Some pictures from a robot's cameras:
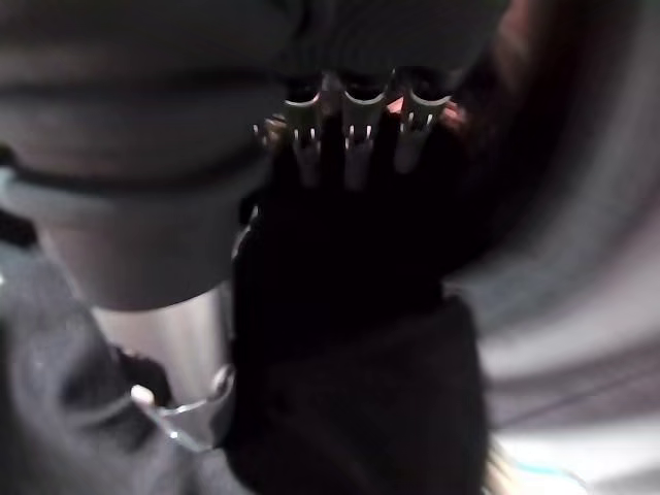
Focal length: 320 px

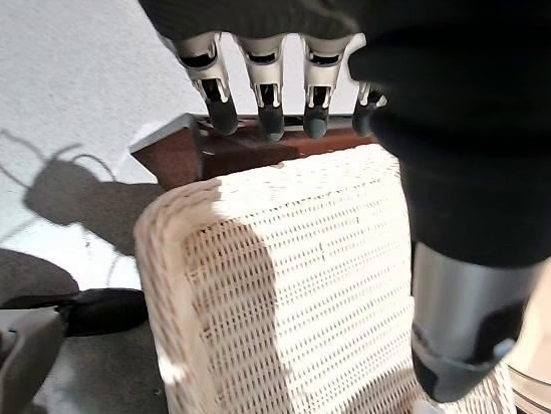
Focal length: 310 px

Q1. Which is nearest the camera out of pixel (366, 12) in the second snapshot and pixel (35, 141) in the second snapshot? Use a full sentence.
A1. Weighing pixel (366, 12) in the second snapshot against pixel (35, 141) in the second snapshot for camera distance, the nearer is pixel (366, 12) in the second snapshot.

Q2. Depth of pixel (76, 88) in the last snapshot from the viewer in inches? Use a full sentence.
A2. The scene depth at pixel (76, 88) in the last snapshot is 20.7 inches.

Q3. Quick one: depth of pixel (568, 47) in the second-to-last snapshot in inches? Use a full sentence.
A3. Looking through the camera, pixel (568, 47) in the second-to-last snapshot is about 4.4 inches away.

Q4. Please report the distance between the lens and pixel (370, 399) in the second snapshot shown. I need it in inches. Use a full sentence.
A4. Pixel (370, 399) in the second snapshot shown lies at roughly 13.0 inches from the camera.

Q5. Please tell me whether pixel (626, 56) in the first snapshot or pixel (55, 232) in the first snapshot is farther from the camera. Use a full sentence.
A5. When pixel (626, 56) in the first snapshot and pixel (55, 232) in the first snapshot are compared by camera distance, the farther is pixel (626, 56) in the first snapshot.

